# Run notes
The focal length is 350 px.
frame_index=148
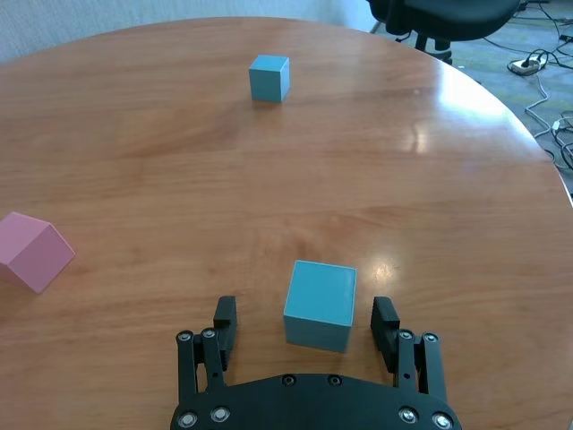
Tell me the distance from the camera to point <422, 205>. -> 23.6 cm
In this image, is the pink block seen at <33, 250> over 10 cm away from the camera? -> Yes
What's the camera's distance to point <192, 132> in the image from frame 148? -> 30.4 cm
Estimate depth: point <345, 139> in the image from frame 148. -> 28.8 cm
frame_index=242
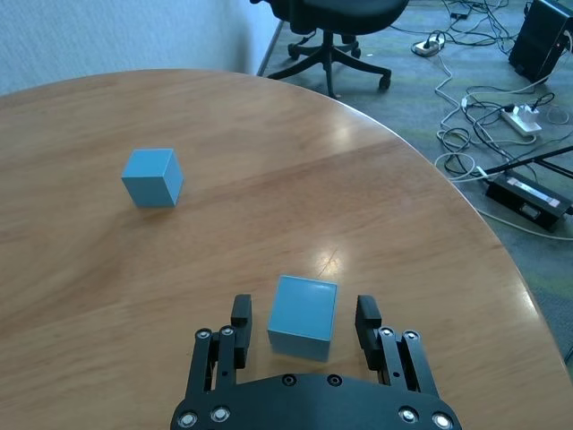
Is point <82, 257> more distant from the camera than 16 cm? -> Yes
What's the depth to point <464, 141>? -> 143.9 cm
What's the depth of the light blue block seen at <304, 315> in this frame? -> 16.5 cm
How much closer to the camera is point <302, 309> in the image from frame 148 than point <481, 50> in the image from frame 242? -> 179.3 cm
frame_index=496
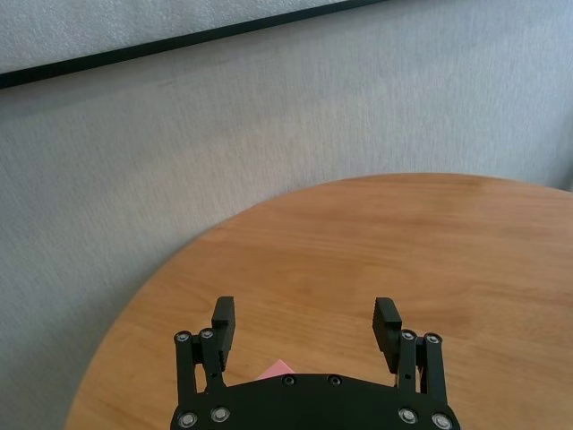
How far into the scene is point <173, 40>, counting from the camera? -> 38.1 cm
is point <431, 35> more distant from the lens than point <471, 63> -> No
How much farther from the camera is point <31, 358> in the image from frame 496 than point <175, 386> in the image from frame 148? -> 26.8 cm
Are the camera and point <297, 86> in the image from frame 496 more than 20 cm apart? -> Yes
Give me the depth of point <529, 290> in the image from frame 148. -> 19.0 cm
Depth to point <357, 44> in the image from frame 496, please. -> 56.6 cm
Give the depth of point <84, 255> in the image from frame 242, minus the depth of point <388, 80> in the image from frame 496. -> -39.8 cm
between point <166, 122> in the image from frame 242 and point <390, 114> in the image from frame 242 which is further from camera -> Point <390, 114> in the image from frame 242
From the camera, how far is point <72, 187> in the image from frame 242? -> 27.8 cm
